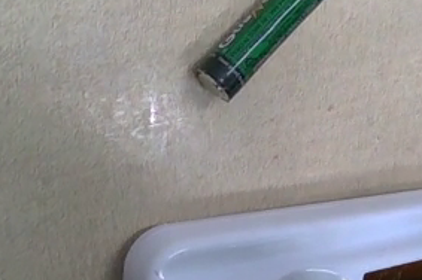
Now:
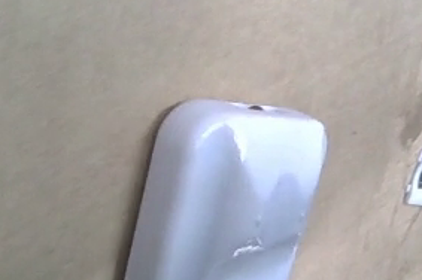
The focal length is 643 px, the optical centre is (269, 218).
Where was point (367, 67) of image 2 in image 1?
out of view
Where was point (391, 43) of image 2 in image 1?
out of view
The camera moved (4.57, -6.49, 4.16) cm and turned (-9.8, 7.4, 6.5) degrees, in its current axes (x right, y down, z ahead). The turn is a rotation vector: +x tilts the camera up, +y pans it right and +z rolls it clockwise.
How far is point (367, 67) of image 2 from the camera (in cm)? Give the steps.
Same point in image 1: out of view, so can't triangulate
Estimated depth: about 18.7 cm
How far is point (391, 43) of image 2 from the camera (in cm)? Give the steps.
Same point in image 1: out of view, so can't triangulate
Estimated depth: about 19.1 cm
